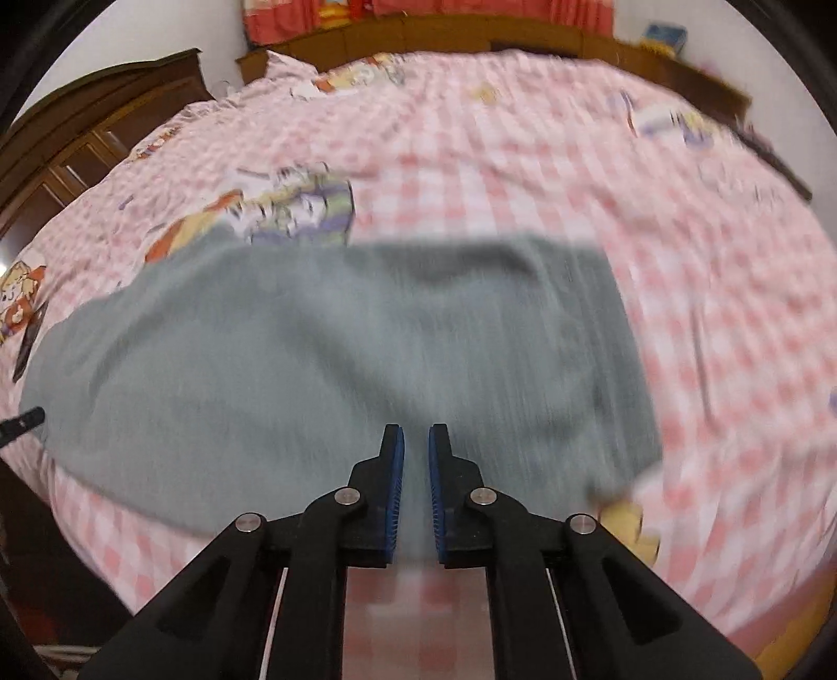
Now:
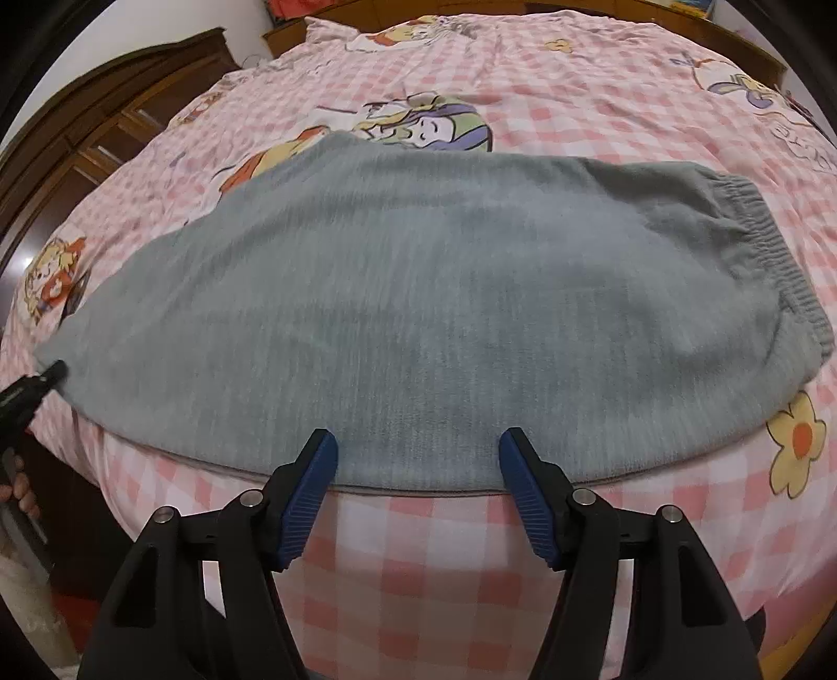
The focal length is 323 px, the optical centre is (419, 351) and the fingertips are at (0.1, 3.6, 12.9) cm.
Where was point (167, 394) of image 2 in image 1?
[96, 444]
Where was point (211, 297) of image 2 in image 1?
[118, 372]
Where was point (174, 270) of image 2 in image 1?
[100, 340]
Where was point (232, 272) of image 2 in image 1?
[130, 352]
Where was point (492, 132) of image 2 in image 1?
[355, 214]
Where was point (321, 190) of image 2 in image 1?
[194, 286]
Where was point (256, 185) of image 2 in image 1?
[158, 267]
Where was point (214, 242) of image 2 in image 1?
[124, 324]
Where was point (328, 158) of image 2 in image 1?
[207, 251]
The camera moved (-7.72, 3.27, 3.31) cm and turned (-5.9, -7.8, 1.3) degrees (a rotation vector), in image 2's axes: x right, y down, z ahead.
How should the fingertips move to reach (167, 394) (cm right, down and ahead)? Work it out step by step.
Same point in image 1: (96, 444)
Lens distortion: too large to triangulate
Depth: about 14.6 cm
Right of the camera: about -14.8 cm
Down from the camera: about 2.5 cm
From the fingertips = (right, down, depth) - fingertips = (-14.8, 2.5, 14.6) - (0.1, 3.6, 12.9) = (-14.9, -1.1, 1.7) cm
Between the fingers? no
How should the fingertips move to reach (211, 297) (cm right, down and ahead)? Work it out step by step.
Same point in image 1: (118, 372)
Lens distortion: too large to triangulate
Depth: about 15.5 cm
Right of the camera: about -11.9 cm
Down from the camera: about -3.1 cm
From the fingertips = (right, down, depth) - fingertips = (-11.9, -3.1, 15.5) - (0.1, 3.6, 12.9) = (-12.0, -6.7, 2.6) cm
Between the fingers? no
